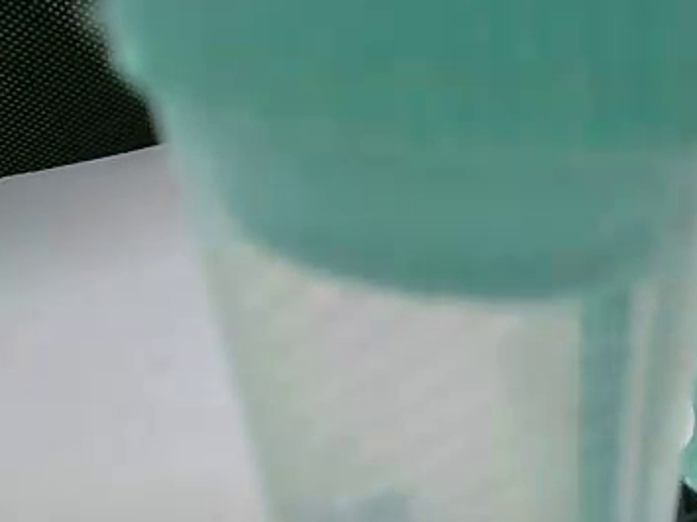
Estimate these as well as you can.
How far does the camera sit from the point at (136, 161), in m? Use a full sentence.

In camera coordinates, the point at (136, 161) has a depth of 0.484 m.

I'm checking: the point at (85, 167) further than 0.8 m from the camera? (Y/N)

N.

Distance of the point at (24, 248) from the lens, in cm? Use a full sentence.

Seen from the camera, the point at (24, 248) lies at a depth of 43.1 cm.

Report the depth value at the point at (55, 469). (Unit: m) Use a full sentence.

Along the camera's viewing axis, the point at (55, 469) is 0.319 m out.

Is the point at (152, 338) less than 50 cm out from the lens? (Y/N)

Y.

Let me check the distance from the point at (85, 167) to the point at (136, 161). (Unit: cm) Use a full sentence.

The vector from the point at (85, 167) to the point at (136, 161) has a length of 2.6 cm.

